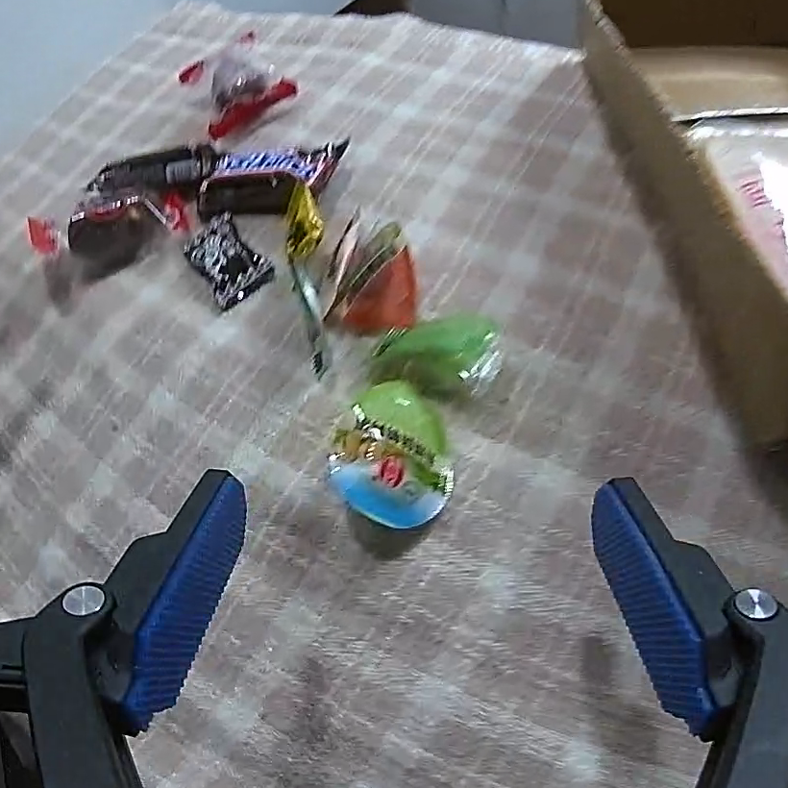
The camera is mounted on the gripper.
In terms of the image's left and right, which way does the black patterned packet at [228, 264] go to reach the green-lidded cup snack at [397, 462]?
right
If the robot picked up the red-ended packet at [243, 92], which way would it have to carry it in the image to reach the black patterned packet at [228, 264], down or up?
down
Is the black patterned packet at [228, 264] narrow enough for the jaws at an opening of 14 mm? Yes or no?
no
